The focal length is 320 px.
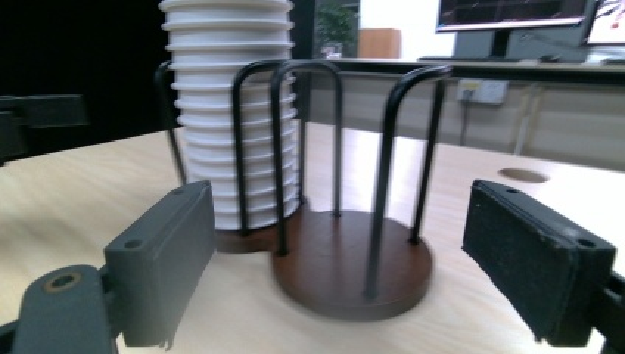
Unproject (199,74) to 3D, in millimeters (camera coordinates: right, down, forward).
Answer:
(-70, -64, 199)

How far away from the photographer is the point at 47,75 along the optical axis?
94.1cm

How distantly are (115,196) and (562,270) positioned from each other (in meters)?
0.355

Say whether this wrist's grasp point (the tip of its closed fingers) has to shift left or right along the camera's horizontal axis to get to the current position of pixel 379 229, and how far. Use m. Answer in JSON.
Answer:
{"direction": "right", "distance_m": 0.024}

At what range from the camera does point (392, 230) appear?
9.20 inches

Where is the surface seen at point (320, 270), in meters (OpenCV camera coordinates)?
(0.005, 0.057, 0.194)

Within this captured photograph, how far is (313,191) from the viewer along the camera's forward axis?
333mm

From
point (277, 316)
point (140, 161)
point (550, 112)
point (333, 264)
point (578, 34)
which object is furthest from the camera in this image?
point (578, 34)

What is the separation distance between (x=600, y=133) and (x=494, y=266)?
1.476 metres

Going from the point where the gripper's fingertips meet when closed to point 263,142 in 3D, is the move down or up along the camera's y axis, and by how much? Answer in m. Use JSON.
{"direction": "up", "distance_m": 0.030}

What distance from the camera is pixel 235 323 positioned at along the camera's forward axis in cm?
17.1

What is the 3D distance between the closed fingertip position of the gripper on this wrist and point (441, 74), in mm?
77

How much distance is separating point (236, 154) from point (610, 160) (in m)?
1.480

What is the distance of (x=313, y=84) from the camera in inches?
68.08

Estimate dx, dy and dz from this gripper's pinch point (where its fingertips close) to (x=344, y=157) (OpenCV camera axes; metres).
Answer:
(0.035, -0.033, 0.328)

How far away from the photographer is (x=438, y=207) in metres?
0.296

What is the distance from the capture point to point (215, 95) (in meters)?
0.201

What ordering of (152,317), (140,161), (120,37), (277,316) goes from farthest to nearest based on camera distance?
(120,37) → (140,161) → (277,316) → (152,317)

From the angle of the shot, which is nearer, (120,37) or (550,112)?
(120,37)

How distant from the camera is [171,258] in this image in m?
0.069

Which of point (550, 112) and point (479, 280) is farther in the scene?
point (550, 112)

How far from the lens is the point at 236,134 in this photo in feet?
0.659

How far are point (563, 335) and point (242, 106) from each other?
18.4cm

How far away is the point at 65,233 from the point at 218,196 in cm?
14.0

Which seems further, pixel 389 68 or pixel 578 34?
pixel 578 34

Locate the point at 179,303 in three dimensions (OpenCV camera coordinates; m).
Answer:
(-0.030, 0.028, 0.071)

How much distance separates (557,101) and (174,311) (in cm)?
152.1
